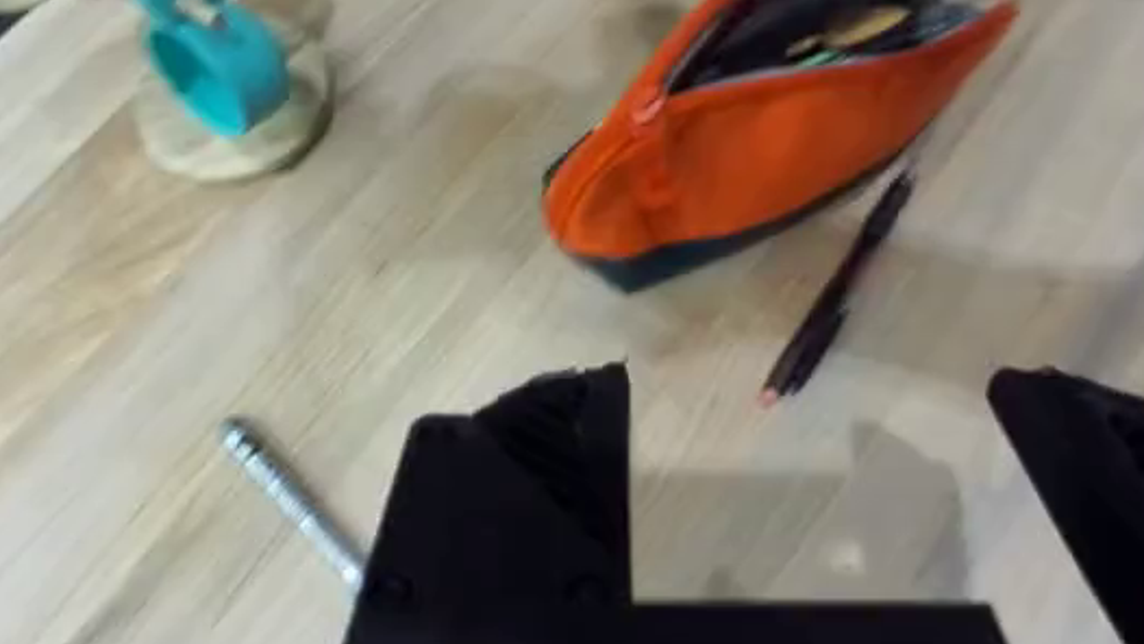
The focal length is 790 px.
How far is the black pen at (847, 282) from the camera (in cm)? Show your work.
Real size ≈ 13.7 cm
Edge pixels: (769, 406), (915, 176)
Size in pixels = √((915 - 769)² + (406 - 176)²) = 272 px
Distance from the camera = focal length × real size / size in pixels = 790 × 13.7 / 272 = 39.8 cm
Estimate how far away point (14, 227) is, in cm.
40.4
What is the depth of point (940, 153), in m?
0.40
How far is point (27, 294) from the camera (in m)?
0.39
